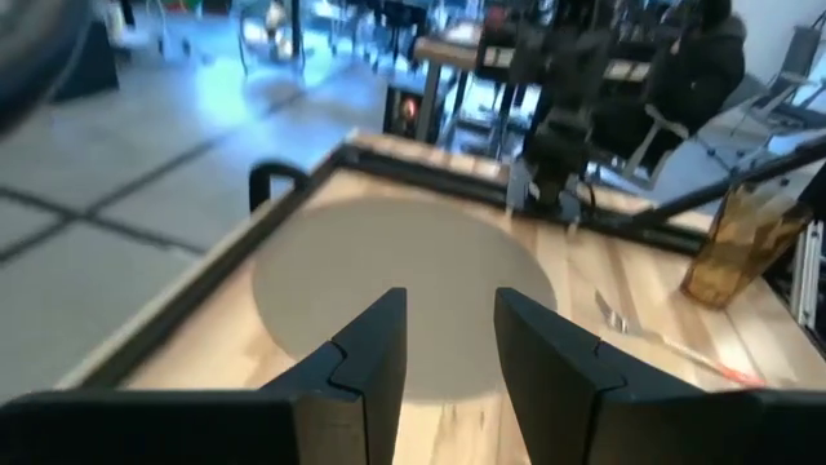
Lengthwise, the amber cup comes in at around 0.148 m.
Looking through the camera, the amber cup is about 0.510 m away.
